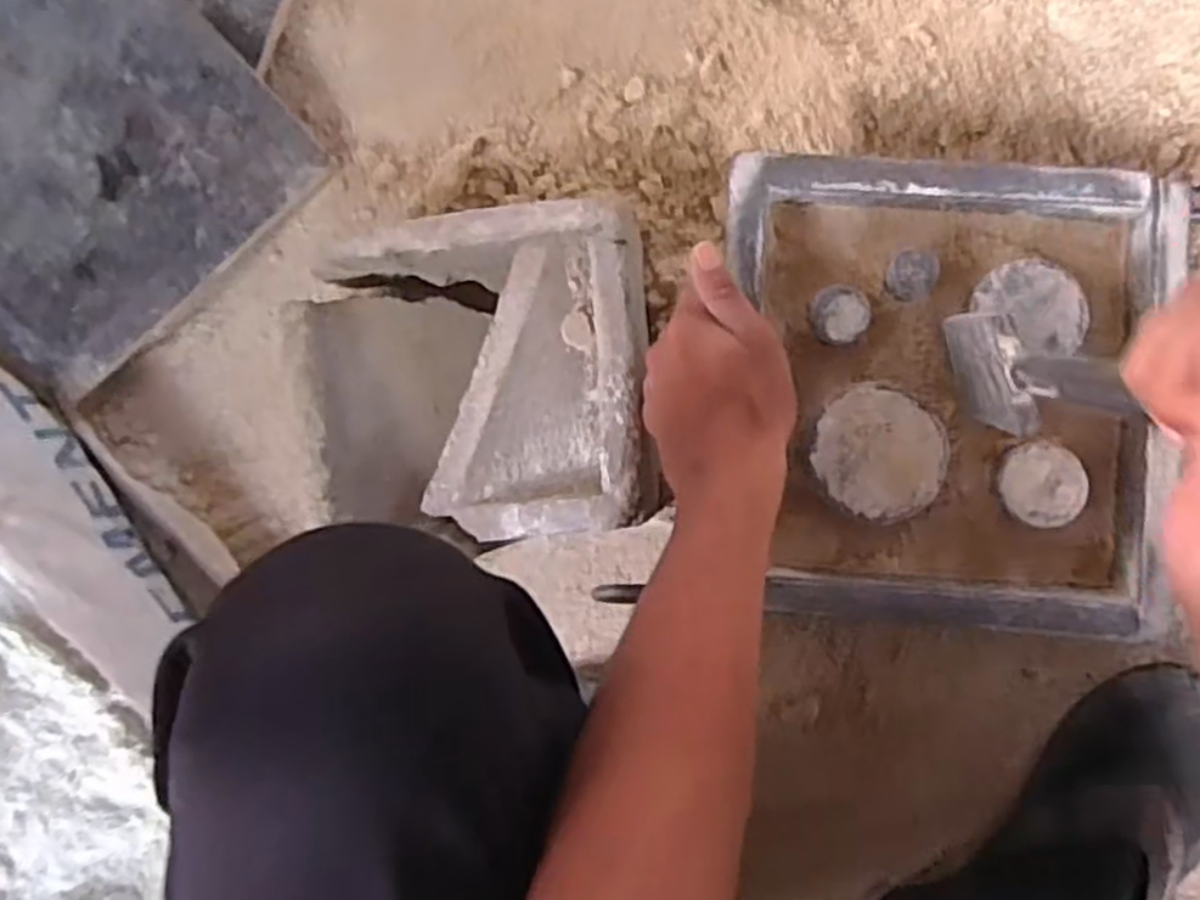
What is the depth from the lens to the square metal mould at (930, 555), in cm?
49.6
